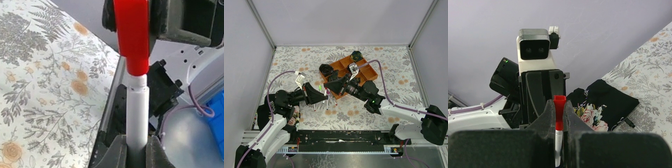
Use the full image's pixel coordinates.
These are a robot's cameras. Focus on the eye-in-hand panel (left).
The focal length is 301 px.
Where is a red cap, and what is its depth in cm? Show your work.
Location: (132, 25)
Endpoints: (116, 26), (148, 29)
Size in the image = sqrt((148 - 116)**2 + (29 - 26)**2) = 32 px
True size ~ 1.1 cm
Distance = focal length * true size / size in the image = 301 * 1.1 / 32 = 10.3 cm
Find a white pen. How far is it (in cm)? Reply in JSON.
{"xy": [137, 120], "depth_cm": 12.0}
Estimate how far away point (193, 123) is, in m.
0.854
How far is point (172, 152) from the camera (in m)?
0.687
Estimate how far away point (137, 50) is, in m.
0.107
